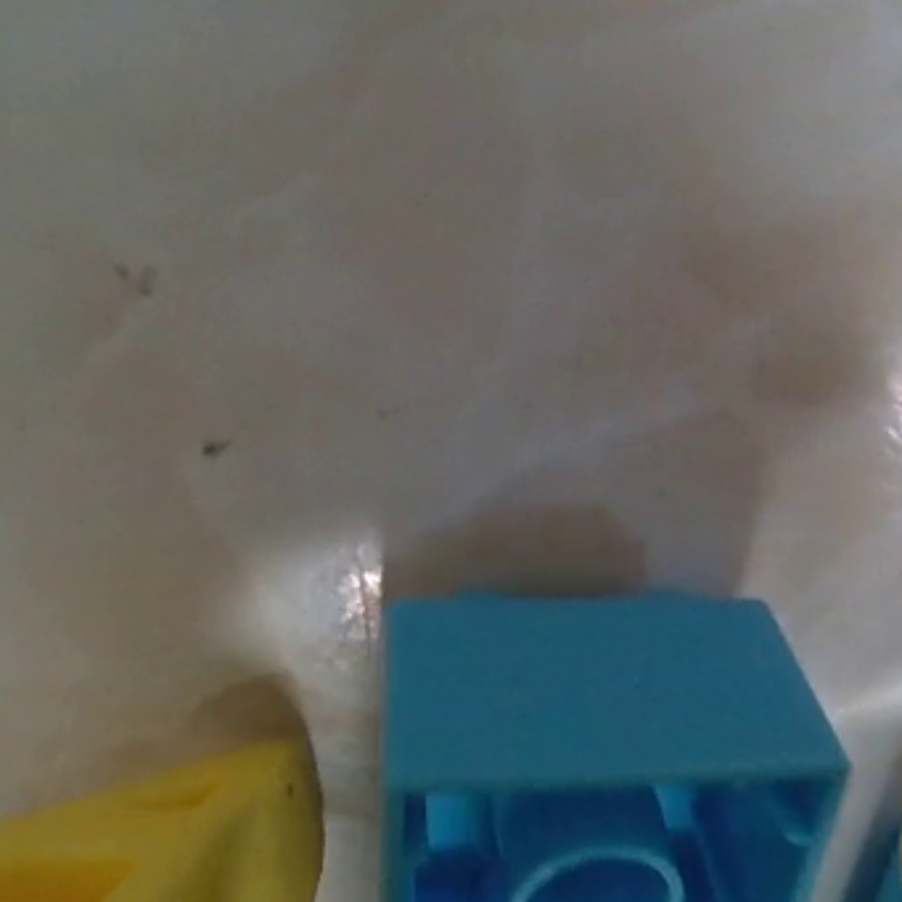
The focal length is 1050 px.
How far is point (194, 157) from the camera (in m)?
0.068
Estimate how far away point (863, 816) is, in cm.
11.0
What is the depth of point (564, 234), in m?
0.075
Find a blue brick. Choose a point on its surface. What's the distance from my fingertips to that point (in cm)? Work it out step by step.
Where the fingertips would meet: pixel (615, 801), depth ≈ 9.4 cm
Blue brick: pixel (585, 691), depth ≈ 7.5 cm
Ahead = object depth - fingertip depth = 7.5 - 9.4 = -1.9 cm
Right of the fingertips ≈ -0.2 cm
Down from the fingertips ≈ -1.5 cm
Distance = √(ahead² + right² + down²) = √((-1.9)² + (-0.2)² + (-1.5)²) = 2.4 cm
